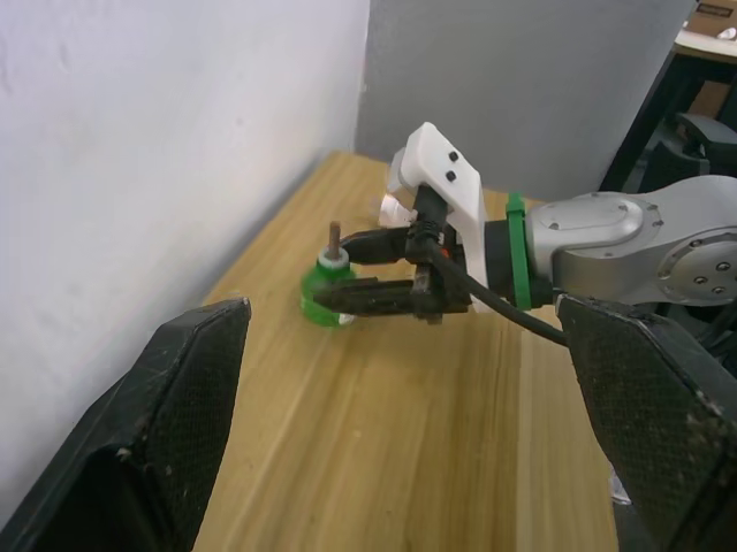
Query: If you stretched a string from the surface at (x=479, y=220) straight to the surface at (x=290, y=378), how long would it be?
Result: 163mm
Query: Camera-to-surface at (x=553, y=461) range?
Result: 288mm
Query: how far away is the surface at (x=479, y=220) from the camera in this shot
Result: 260mm
